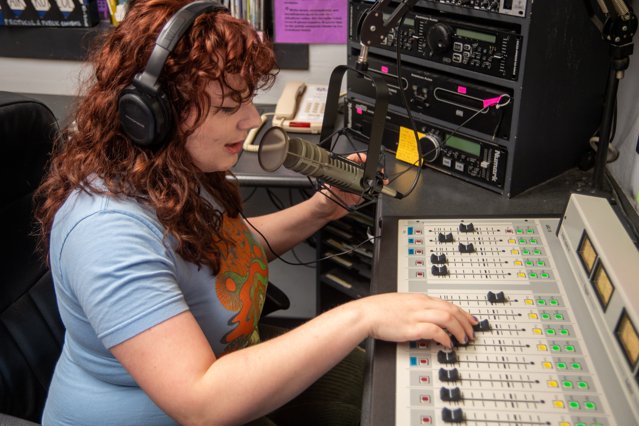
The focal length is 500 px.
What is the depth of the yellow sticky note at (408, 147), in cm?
124.5
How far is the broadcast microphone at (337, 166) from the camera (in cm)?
85.9
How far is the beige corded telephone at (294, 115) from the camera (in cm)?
155.6
